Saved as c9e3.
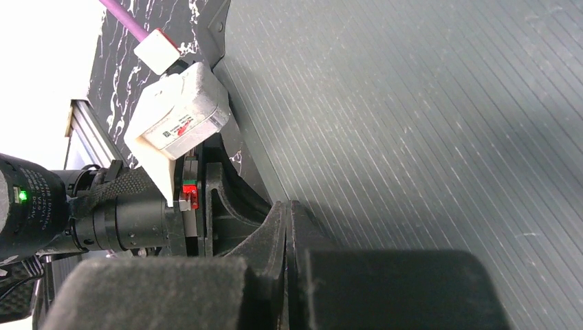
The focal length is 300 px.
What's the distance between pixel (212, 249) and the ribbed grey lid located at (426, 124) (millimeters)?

162 millimetres

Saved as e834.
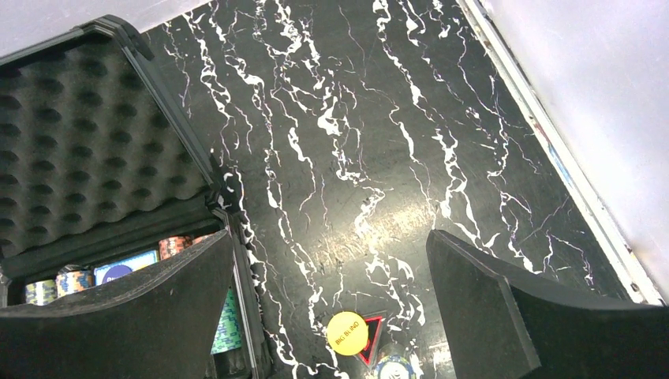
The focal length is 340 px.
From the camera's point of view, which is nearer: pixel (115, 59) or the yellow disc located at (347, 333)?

Pixel (115, 59)

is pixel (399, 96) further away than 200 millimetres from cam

Yes

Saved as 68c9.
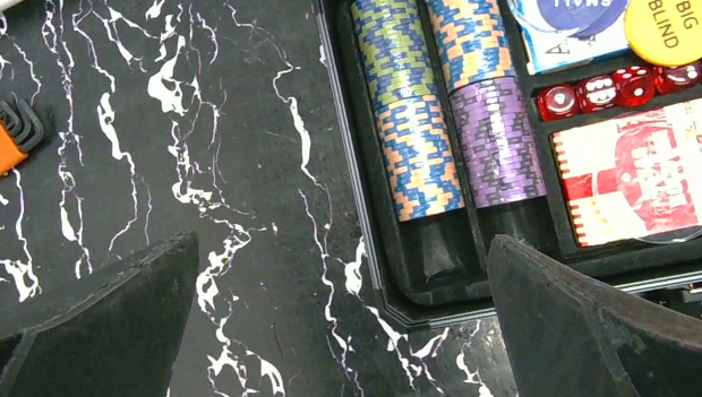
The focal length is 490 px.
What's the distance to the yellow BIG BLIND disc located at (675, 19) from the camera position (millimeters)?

258 millimetres

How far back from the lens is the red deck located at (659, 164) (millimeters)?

256 millimetres

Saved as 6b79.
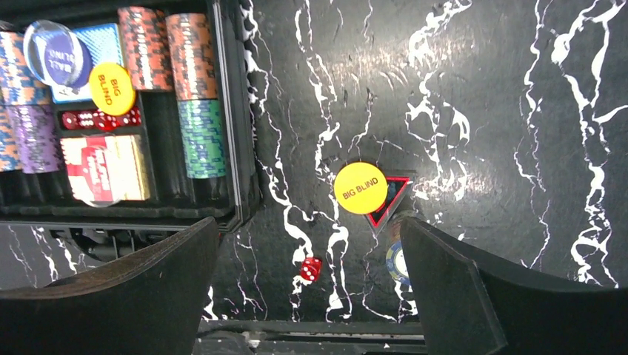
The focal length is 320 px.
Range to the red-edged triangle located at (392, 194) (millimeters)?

293 millimetres

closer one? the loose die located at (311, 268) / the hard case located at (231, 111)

The hard case

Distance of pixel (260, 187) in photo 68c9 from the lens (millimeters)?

340 millimetres

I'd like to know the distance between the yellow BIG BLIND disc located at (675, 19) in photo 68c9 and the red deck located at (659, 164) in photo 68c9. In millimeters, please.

79 millimetres

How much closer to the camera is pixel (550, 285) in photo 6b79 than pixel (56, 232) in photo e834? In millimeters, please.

373 millimetres

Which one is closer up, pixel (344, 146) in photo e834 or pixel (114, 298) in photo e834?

Pixel (114, 298) in photo e834

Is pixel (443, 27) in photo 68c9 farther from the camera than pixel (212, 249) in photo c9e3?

Yes

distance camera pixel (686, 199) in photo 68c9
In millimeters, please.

252 millimetres

